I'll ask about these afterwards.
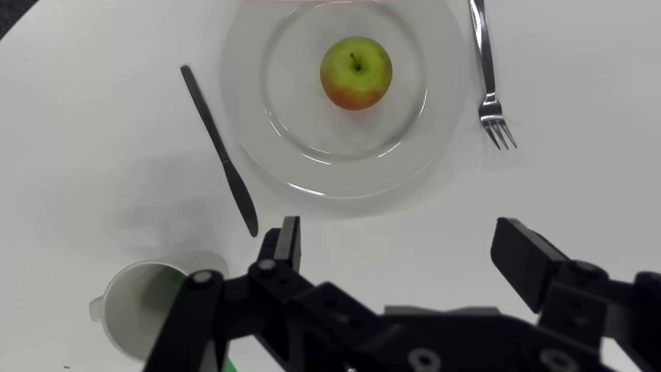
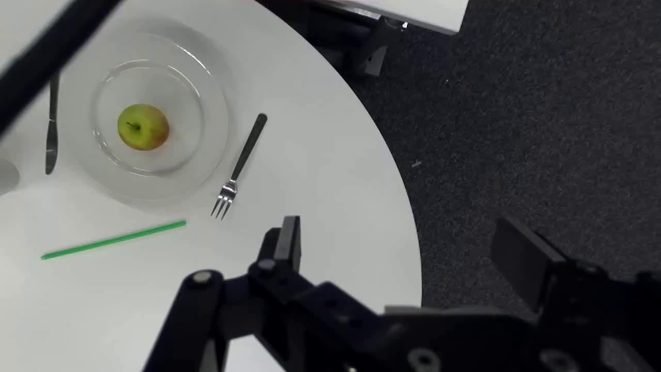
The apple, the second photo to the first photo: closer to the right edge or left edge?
right edge
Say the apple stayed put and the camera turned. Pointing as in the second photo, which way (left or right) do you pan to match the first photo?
left
